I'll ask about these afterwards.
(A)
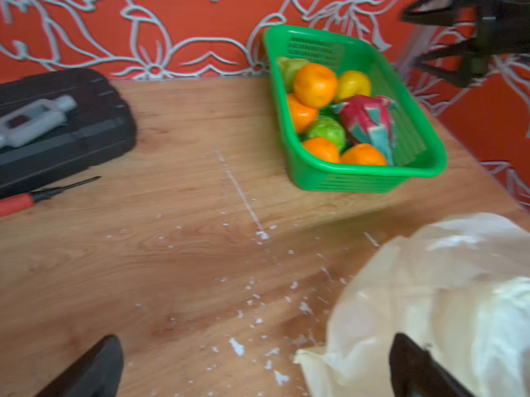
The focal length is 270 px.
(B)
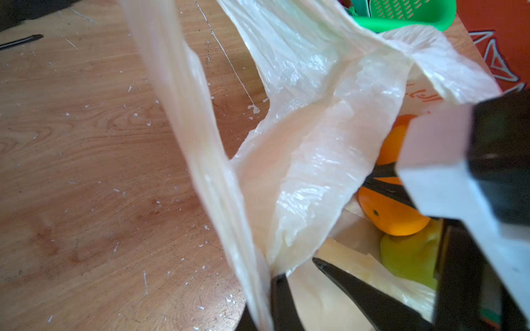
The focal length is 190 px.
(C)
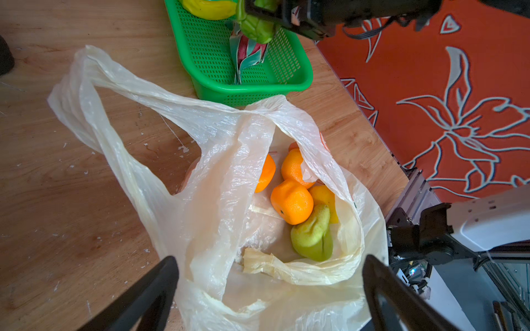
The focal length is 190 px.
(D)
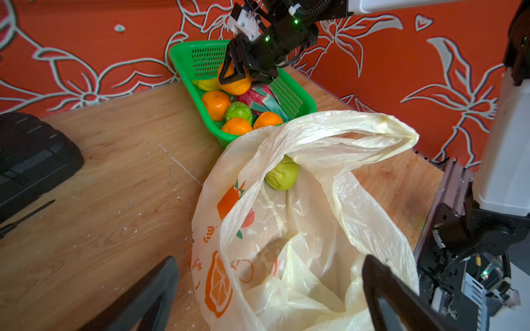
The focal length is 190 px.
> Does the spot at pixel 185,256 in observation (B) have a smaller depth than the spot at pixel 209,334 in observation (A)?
yes
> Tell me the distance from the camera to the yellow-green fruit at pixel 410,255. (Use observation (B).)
206 mm
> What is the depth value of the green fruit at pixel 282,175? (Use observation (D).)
362 mm
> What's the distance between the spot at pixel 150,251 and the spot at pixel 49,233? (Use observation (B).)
89 mm
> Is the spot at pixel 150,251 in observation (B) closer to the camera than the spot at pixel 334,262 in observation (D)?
yes
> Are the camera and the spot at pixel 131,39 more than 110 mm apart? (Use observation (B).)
yes
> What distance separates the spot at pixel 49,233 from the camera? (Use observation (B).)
175 mm
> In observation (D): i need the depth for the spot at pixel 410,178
497 mm
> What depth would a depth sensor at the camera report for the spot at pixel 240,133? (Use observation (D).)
387 mm
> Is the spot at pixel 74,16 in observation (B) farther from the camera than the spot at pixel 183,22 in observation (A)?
no
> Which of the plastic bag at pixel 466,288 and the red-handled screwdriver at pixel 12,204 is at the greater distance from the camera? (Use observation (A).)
the red-handled screwdriver
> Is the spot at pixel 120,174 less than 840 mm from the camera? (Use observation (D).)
yes
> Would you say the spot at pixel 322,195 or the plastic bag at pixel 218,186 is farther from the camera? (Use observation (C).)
the spot at pixel 322,195
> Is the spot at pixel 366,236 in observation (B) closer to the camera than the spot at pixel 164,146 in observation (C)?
yes
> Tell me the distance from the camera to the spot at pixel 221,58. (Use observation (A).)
586 mm
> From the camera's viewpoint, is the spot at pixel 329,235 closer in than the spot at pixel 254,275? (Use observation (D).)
no
